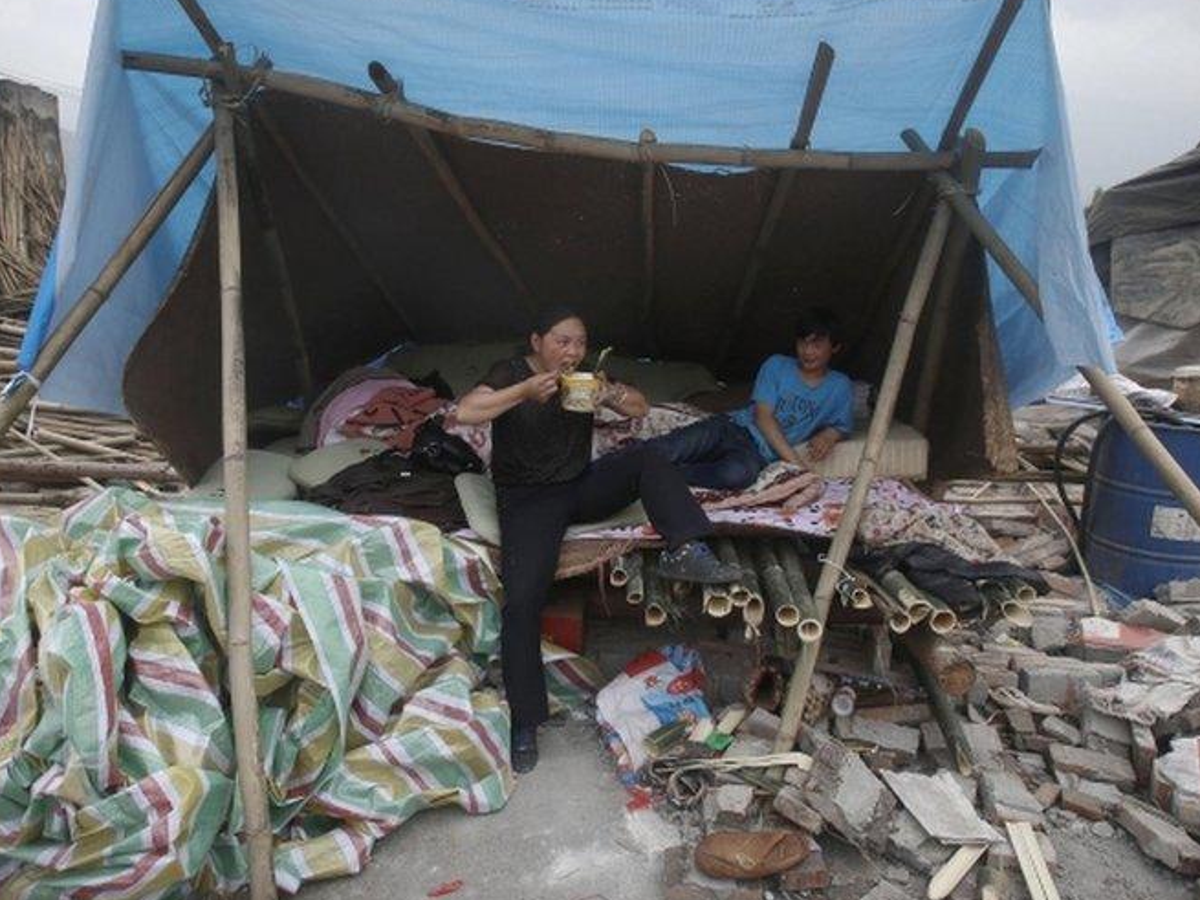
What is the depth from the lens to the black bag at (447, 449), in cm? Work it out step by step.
Edges: (425, 420), (482, 473)
Real span across the view ≈ 39.2 cm
Apparent span = √((482 − 425)² + (473 − 420)²) = 78 px
Focal length ≈ 840 px
Depth = focal length × real span / apparent span = 840 × 39.2 / 78 = 422.2 cm
